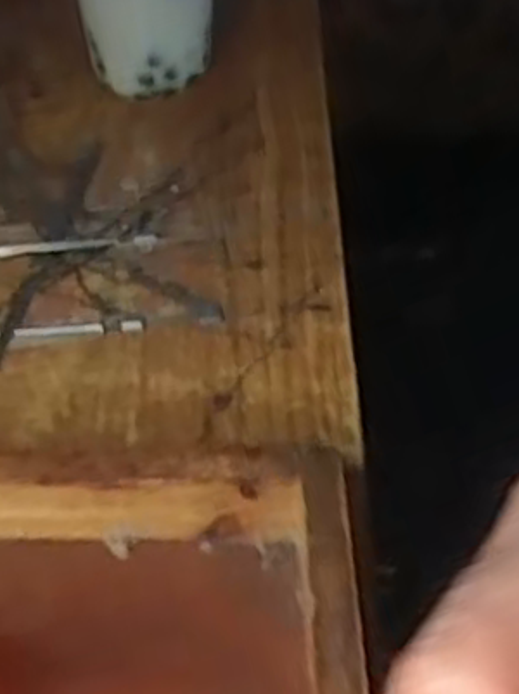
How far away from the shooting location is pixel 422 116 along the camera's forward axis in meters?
1.830

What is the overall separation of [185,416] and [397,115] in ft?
4.722

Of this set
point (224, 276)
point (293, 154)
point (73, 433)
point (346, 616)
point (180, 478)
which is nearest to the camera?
point (346, 616)

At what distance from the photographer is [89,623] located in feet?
1.085

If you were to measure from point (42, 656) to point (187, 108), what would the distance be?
0.324 metres

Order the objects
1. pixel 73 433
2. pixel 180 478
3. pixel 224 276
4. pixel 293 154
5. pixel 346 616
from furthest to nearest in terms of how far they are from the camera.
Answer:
pixel 293 154 > pixel 224 276 > pixel 73 433 > pixel 180 478 > pixel 346 616

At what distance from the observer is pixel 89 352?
0.461 meters

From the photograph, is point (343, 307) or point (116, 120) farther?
point (116, 120)

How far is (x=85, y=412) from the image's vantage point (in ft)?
1.444

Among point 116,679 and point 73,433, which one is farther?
point 73,433

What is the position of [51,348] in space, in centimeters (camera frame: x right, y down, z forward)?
(-8.1, 0.1, 46.2)

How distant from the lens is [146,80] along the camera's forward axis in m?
0.572

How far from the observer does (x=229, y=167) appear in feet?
1.778

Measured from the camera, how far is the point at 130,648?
0.323m

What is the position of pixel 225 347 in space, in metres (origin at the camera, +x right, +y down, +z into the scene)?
(-0.013, 0.000, 0.461)

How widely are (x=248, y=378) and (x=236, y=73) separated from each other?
208 mm

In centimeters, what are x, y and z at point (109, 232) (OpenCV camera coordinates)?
(-6.5, -4.9, 50.9)

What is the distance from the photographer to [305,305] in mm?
476

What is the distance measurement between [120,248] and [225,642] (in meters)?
0.219

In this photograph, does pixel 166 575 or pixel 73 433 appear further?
pixel 73 433

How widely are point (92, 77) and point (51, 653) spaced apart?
1.125ft

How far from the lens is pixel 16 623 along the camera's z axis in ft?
1.083

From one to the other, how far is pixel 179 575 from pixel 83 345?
143mm
